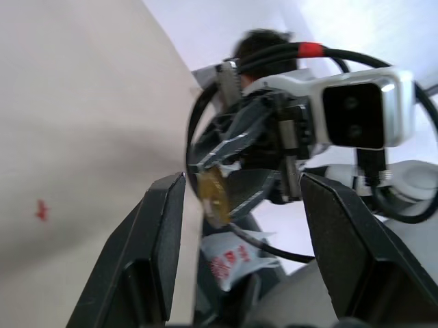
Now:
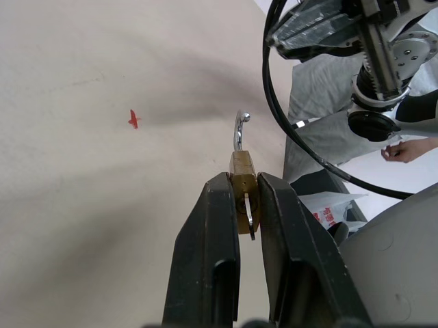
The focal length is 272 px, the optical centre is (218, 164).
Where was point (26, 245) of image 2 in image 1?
out of view
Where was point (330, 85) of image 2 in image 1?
hidden
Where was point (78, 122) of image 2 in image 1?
out of view
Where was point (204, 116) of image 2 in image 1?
[121, 192]
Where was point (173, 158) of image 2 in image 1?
[85, 248]
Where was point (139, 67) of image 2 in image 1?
[52, 148]
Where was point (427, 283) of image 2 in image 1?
out of view
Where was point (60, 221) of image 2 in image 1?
out of view
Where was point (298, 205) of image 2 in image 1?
on the gripper
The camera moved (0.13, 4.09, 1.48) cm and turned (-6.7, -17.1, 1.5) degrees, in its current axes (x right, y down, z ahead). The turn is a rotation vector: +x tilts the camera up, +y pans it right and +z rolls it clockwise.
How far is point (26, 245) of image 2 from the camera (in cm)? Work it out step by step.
Match in image 1: out of view, so can't triangulate
Estimated depth ≈ 10.7 cm
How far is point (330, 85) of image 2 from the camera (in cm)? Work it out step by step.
Match in image 1: hidden, so can't triangulate
Estimated depth ≈ 93.0 cm
